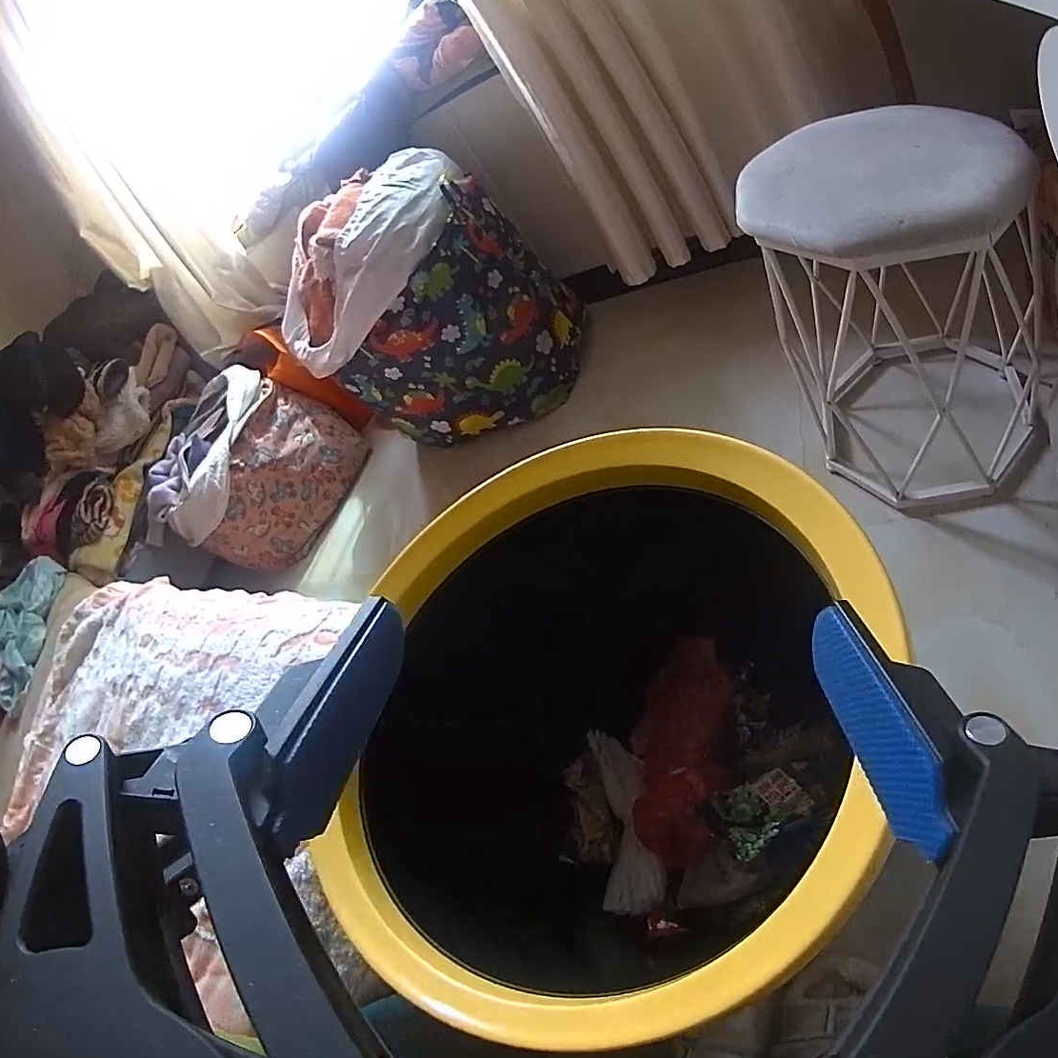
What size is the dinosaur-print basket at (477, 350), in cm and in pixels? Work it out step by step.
Actual size ≈ 48.4 cm
Edge pixels: (421, 441), (528, 250)
Apparent size = sqrt((528 - 421)^2 + (441 - 250)^2) = 219 px
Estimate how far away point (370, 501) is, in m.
1.381
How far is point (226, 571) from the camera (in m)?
1.397
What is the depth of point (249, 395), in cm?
130.7
